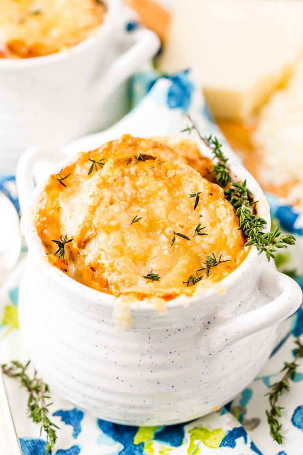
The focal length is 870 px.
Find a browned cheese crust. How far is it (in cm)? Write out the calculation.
Location: (148, 236)
Endpoints: (41, 198), (243, 247)
Size in the image = √((243 - 41)² + (247 - 198)²) = 208 px
Physical size ≈ 8.8 cm
Depth = focal length × physical size / size in the image = 870 × 8.8 / 208 = 36.8 cm
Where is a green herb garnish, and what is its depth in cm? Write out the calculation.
Location: (244, 204)
Endpoints: (187, 114), (274, 252)
Size in the image = √((274 - 187)² + (252 - 114)²) = 163 px
Physical size ≈ 6.8 cm
Depth = focal length × physical size / size in the image = 870 × 6.8 / 163 = 36.3 cm
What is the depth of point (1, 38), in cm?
52.4
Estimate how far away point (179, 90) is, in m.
0.536
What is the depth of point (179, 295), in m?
0.340
